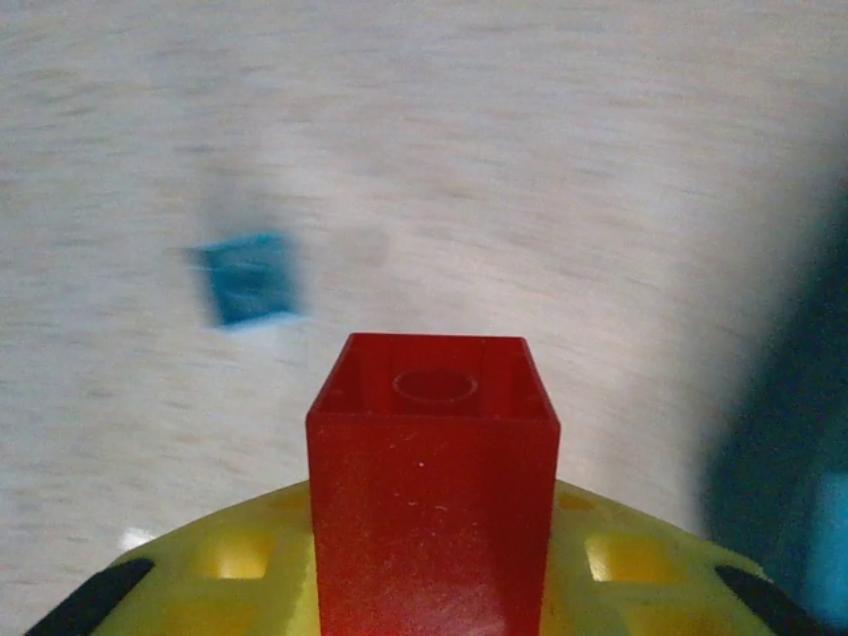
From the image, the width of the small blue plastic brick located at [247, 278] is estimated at 3 centimeters.
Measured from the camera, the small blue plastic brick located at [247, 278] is 18 centimeters away.
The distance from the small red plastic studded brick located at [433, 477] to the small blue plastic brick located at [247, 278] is 14 centimeters.
